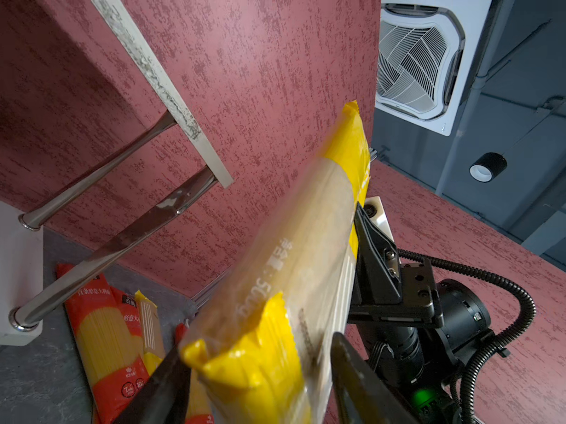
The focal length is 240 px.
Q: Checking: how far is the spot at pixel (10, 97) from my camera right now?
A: 33.4 centimeters
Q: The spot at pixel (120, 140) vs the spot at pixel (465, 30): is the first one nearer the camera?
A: yes
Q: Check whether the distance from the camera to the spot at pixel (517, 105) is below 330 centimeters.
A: yes
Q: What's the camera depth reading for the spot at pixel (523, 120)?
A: 239.6 centimeters
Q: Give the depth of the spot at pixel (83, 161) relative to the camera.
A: 44.1 centimeters
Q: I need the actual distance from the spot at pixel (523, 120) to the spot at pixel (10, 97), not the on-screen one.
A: 337.9 centimeters
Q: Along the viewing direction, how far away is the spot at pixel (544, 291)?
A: 70.5 centimeters
